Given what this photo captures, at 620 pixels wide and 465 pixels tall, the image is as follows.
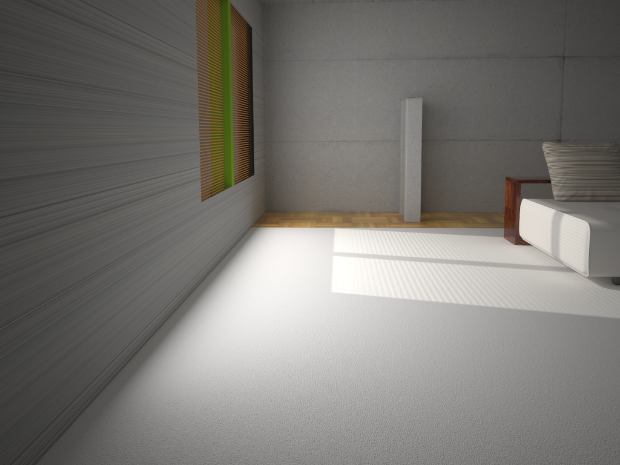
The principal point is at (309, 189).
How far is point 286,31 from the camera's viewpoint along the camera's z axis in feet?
26.4

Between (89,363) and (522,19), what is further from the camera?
(522,19)

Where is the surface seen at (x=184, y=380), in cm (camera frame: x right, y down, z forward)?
(-63, 96, 270)

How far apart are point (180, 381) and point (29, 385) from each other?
0.84 metres

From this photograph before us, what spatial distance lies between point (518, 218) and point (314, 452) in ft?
14.4

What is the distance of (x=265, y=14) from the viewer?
8044 mm

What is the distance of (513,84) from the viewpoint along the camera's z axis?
26.1 feet

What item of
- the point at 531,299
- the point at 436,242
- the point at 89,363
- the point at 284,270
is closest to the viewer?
the point at 89,363

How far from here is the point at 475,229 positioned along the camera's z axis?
6778 millimetres

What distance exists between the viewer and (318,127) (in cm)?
819

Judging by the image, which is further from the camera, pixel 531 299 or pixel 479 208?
pixel 479 208

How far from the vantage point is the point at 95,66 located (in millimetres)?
2519

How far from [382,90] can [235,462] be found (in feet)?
22.0

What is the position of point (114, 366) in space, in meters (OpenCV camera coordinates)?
(-1.00, 0.90, 2.73)

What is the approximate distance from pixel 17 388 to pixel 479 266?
3.99m

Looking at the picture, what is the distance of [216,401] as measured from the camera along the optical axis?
8.18ft

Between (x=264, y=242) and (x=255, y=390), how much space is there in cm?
348

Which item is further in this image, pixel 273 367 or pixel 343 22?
pixel 343 22

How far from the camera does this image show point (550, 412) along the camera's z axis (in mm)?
2374

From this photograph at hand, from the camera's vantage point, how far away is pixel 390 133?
8131mm

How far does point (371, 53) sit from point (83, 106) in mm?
6176

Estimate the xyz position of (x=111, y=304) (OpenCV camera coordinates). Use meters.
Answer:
(-1.00, 0.58, 2.69)

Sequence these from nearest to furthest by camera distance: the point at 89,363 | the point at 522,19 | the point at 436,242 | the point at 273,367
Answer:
the point at 89,363 < the point at 273,367 < the point at 436,242 < the point at 522,19
